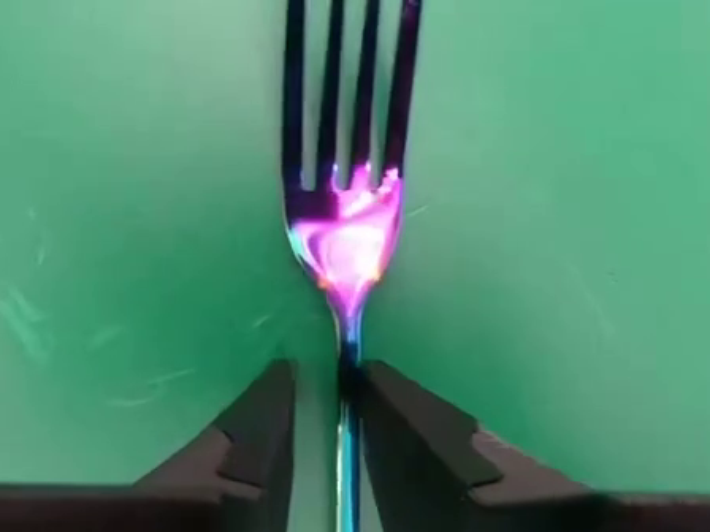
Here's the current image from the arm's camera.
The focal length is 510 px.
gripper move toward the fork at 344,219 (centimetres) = 0.1 right, 3.4 up, 0.4 back
